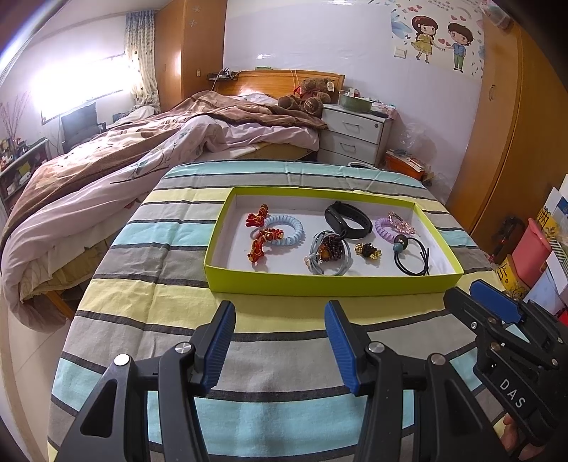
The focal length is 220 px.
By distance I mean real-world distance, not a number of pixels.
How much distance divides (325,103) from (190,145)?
0.989 metres

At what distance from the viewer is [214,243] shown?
0.681 feet

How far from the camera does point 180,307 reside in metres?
0.177

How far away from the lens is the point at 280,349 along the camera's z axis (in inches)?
6.28

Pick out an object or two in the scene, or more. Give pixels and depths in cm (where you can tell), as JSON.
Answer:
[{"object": "gold charm", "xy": [369, 251], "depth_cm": 23.0}, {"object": "white nightstand", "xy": [355, 139], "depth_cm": 113.8}, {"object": "purple coil tie", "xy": [384, 223]}, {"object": "striped tablecloth", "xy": [159, 284], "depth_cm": 19.0}, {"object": "black wristband", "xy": [348, 220]}, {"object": "black hair elastic", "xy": [414, 254], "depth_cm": 24.9}]

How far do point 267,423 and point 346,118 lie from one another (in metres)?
1.372

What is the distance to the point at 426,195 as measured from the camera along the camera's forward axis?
397 millimetres

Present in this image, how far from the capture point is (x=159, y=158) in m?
0.545

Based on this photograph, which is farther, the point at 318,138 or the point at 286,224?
the point at 318,138

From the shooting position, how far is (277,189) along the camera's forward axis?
0.941 ft

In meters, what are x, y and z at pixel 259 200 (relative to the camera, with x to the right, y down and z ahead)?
(-0.031, -0.066, 0.293)

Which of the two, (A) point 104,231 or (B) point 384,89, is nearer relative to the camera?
(A) point 104,231

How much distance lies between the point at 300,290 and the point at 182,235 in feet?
0.520

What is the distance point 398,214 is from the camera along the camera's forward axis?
30.3cm

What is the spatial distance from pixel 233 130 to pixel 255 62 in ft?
4.981

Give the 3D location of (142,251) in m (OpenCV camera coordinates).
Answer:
(-0.162, 0.004, 0.217)

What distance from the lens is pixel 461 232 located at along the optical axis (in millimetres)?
302

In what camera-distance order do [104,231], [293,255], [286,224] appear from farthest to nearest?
1. [104,231]
2. [286,224]
3. [293,255]
